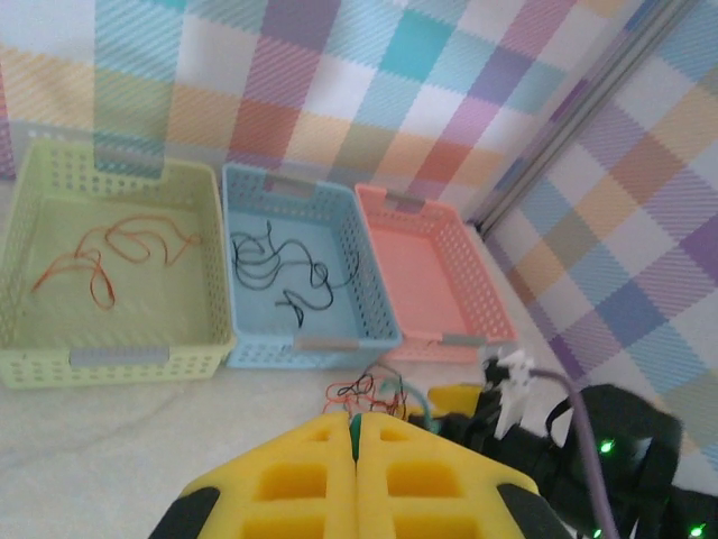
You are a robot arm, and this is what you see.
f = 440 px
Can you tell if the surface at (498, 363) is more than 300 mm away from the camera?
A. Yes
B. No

A

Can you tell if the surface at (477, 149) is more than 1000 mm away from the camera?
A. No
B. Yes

A

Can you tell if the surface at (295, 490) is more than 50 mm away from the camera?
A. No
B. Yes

B

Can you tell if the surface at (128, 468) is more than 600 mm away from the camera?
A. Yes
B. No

B

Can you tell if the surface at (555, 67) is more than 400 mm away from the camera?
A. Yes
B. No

A

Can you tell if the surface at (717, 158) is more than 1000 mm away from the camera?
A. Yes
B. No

B

